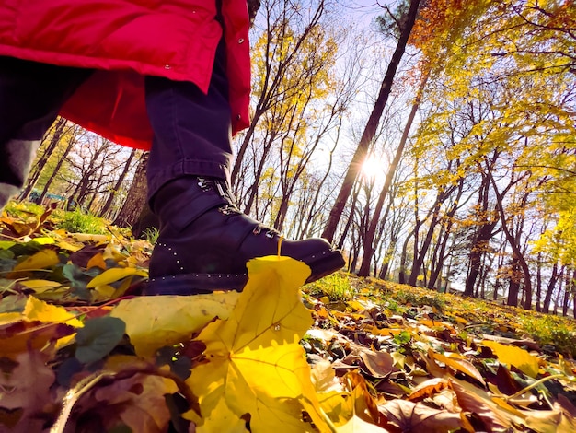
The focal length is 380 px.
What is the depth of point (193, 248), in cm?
55.7
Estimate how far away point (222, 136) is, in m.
0.625
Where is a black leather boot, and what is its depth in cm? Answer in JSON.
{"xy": [218, 240], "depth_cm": 55.0}
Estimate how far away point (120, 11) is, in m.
0.600
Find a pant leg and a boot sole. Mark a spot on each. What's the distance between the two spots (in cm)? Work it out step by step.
Pant leg: pixel (190, 127), depth ≈ 58.7 cm
Boot sole: pixel (234, 280), depth ≈ 55.8 cm
Difference across the image ≈ 24.0 cm
Depth difference = 58.7 - 55.8 = 2.9 cm
Distance = √(difference across the image² + depth difference²) = √(24.0² + 2.9²) = 24.2 cm
